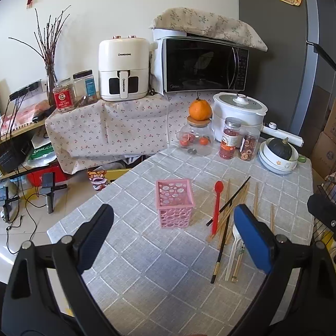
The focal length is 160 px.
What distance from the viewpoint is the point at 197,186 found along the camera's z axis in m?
0.468

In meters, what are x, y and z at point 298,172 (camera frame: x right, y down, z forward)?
(0.532, 0.021, 0.489)

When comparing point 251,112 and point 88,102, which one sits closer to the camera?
point 251,112

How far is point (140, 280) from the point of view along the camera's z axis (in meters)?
0.268

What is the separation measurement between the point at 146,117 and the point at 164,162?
0.285 metres

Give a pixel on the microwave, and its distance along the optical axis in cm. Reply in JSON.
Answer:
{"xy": [203, 64], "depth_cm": 58.3}

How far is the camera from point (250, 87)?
0.839m

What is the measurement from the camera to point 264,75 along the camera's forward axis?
69.7cm

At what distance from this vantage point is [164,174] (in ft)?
1.665

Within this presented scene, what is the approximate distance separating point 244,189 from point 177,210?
255 mm

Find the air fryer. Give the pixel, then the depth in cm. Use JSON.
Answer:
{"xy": [123, 69], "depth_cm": 54.4}

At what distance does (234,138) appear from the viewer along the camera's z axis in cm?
50.0

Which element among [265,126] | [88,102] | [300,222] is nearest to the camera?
[300,222]

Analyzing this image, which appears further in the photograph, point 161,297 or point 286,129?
point 286,129

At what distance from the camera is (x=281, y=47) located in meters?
0.492

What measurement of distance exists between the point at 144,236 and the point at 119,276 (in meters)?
0.117

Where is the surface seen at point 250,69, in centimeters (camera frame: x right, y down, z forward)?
(52.5, -63.3, 77.4)

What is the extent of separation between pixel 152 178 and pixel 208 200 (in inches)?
7.21

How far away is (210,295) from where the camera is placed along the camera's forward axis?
0.238m
